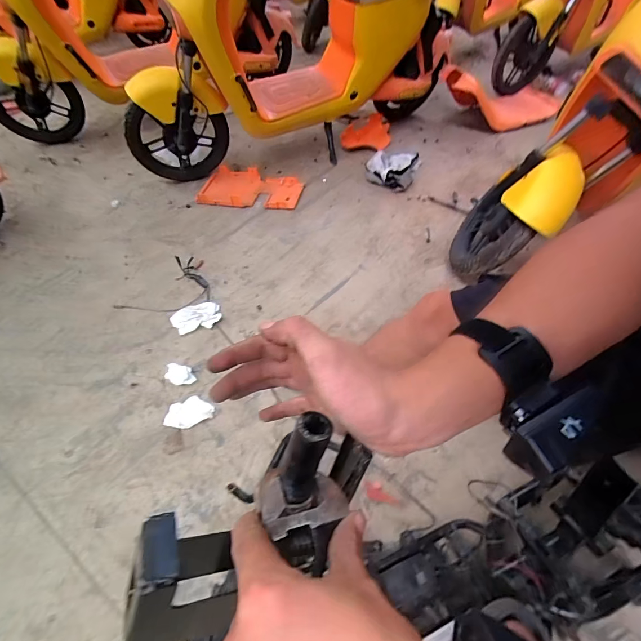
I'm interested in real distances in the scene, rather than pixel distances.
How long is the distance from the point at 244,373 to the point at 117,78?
1929 millimetres

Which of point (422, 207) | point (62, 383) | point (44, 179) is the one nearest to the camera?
point (62, 383)

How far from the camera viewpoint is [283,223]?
1.326 meters

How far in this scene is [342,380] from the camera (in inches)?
8.17

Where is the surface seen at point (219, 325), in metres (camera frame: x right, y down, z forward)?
(-0.296, 0.014, 1.036)

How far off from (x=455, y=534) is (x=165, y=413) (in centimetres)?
70.1

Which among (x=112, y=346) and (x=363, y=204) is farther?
(x=363, y=204)

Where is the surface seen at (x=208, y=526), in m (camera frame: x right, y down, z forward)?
(-0.235, 0.432, 0.737)

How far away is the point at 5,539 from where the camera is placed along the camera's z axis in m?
0.727

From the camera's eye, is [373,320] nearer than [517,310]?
No

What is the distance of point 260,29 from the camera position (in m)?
1.781

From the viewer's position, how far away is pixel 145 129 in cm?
160.9

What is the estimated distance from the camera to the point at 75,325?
106.7 cm

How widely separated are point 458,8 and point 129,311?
99.87 inches

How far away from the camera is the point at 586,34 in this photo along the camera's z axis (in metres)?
1.907

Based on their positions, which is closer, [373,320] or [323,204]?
[373,320]

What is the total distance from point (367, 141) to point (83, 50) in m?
1.280

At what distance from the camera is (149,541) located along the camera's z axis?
22.1cm

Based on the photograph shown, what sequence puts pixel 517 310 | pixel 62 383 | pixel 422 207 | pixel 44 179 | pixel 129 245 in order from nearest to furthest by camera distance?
1. pixel 517 310
2. pixel 62 383
3. pixel 129 245
4. pixel 422 207
5. pixel 44 179

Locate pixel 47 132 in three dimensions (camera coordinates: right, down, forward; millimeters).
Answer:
(-1275, -875, 1640)

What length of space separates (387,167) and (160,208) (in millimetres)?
944

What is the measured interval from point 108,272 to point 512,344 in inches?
50.60

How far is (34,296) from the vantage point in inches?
45.10
